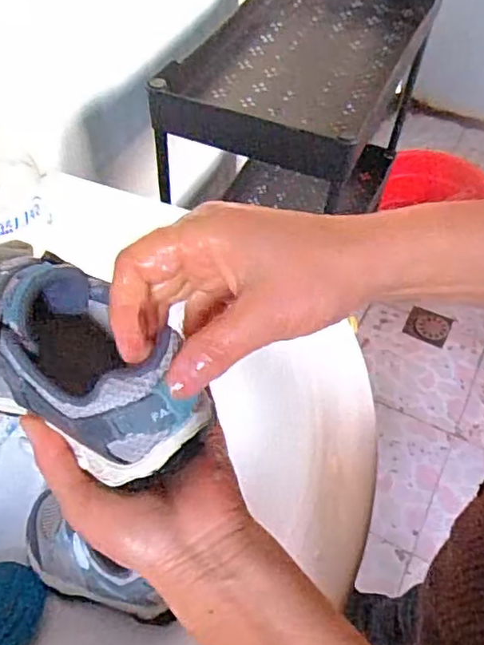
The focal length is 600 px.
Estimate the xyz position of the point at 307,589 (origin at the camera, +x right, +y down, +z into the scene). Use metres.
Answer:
(0.027, 0.112, 0.251)

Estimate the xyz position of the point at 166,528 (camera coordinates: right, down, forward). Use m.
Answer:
(-0.034, 0.092, 0.264)

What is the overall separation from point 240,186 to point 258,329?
0.735m

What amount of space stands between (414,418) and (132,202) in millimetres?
936

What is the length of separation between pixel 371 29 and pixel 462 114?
1303 millimetres

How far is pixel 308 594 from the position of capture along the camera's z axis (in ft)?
0.820

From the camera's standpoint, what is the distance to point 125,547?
262 millimetres

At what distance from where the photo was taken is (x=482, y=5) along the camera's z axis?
5.647ft

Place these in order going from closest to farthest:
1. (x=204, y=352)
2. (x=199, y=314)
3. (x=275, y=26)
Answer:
(x=204, y=352) < (x=199, y=314) < (x=275, y=26)

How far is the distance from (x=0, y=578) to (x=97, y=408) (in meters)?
0.313

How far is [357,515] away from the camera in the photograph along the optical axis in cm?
37.2

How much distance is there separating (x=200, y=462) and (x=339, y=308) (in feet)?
0.333

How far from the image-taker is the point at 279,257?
0.775 feet

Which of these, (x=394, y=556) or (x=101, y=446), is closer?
(x=101, y=446)

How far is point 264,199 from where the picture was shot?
3.137ft

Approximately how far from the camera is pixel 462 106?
1.895 m

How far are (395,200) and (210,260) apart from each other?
4.329 ft

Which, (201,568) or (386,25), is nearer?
(201,568)

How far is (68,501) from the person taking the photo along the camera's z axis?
0.273 m

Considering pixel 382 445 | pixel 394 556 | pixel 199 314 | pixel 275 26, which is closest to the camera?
pixel 199 314

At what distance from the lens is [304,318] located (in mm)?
238

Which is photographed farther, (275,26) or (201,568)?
(275,26)

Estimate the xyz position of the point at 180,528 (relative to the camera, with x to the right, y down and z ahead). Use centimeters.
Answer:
(-2.8, 9.2, 26.5)
